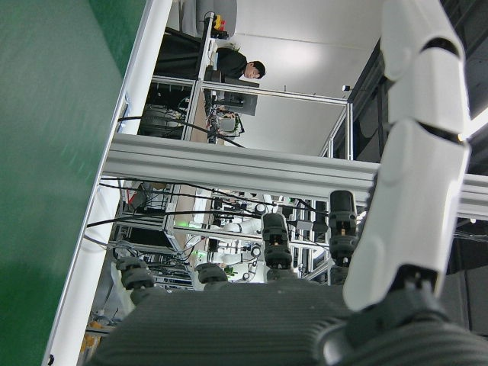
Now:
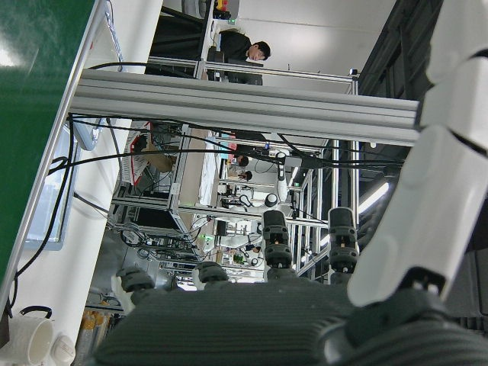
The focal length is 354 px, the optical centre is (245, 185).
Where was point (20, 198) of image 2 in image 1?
[53, 303]
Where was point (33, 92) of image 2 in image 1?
[68, 198]
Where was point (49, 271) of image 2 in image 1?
hidden
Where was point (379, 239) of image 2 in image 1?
on the gripper
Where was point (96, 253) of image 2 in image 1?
[95, 286]
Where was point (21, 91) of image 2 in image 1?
[59, 203]
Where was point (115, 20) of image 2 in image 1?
hidden
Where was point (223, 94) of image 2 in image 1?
[237, 160]
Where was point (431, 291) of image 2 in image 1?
on the gripper
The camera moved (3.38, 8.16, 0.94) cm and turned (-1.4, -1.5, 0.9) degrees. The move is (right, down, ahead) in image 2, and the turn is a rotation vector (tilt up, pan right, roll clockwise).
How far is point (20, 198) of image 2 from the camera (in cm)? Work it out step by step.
Match in image 1: (53, 303)
Lens distortion: small
With the camera's turn undone = (53, 303) rotated by (1.4, 1.5, -0.9) degrees = (68, 295)
Parallax in y = 295 - 198 = 97 px
Pixels from centre = 295 - 185 = 110 px
Depth = (focal length · move down - pixels from centre · move ahead) / parallax = (354 · 8.16 - 110 · 0.94) / 97 = (2888.64 - 103.4) / 97 = 2785.24 / 97 = 28.7 cm
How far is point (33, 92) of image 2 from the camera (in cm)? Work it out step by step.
Match in image 1: (68, 198)
Lens distortion: small
With the camera's turn undone = (68, 198) rotated by (1.4, 1.5, -0.9) degrees = (80, 192)
Parallax in y = 192 - 92 = 100 px
Pixels from centre = 192 - 185 = 7 px
Depth = (focal length · move down - pixels from centre · move ahead) / parallax = (354 · 8.16 - 7 · 0.94) / 100 = (2888.64 - 6.58) / 100 = 2882.06 / 100 = 28.8 cm
